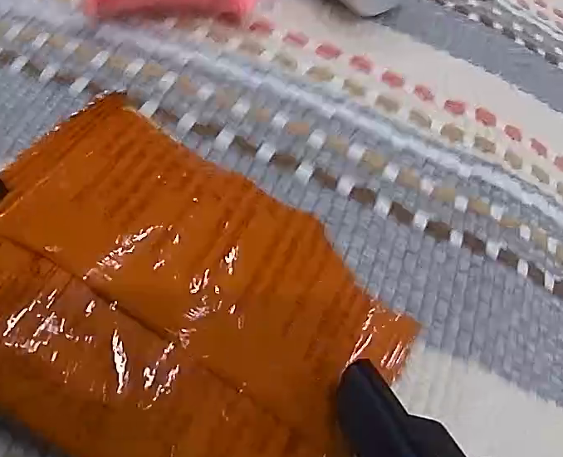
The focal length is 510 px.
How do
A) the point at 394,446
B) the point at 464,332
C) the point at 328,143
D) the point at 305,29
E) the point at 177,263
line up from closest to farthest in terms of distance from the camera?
1. the point at 394,446
2. the point at 177,263
3. the point at 464,332
4. the point at 328,143
5. the point at 305,29

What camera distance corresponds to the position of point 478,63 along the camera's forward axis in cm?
19.9

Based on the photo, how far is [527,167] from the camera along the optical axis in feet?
0.57

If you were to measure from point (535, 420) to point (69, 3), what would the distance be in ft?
0.70

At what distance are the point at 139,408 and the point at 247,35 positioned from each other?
0.14 m

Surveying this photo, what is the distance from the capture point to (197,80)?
0.531 ft

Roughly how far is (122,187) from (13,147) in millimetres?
49

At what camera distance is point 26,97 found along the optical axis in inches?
5.76

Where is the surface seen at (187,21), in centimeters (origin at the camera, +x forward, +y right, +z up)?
(17.6, -3.2, 7.6)

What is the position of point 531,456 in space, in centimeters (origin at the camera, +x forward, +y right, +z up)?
(12.5, 7.6, -6.3)

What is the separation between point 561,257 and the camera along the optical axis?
0.525 feet

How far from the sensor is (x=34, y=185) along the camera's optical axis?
0.11 m

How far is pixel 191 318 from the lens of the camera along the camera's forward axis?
109 millimetres

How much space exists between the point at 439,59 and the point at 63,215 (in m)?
0.16

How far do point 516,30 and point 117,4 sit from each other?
0.19m

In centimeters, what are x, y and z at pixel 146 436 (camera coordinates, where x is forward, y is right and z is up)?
(9.6, -2.6, -4.3)

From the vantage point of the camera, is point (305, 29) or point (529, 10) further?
point (529, 10)

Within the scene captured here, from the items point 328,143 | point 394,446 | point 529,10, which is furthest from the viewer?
point 529,10

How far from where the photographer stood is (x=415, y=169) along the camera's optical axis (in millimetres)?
162

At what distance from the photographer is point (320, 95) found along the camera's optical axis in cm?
16.9

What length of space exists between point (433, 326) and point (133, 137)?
0.10 m

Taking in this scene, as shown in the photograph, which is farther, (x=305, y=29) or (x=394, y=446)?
(x=305, y=29)

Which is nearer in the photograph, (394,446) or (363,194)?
(394,446)
